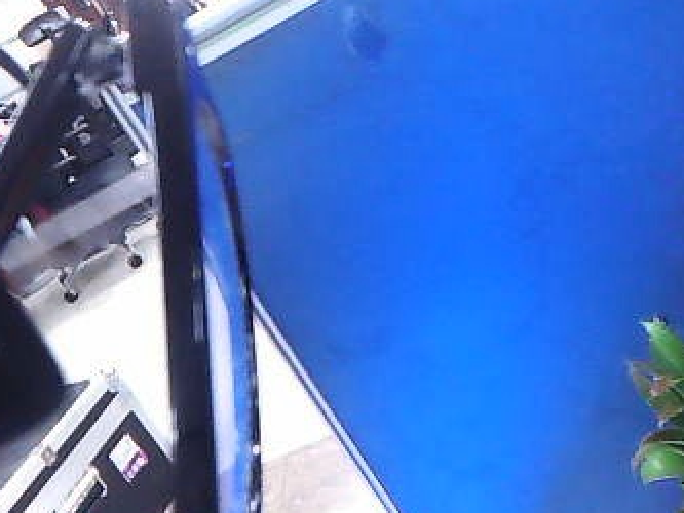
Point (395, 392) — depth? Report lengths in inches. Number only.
22.3
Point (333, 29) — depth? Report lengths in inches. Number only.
18.7
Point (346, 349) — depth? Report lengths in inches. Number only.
21.9
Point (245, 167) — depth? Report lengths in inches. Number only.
20.1
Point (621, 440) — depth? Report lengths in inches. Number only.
22.4
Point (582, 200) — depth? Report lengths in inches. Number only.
19.9
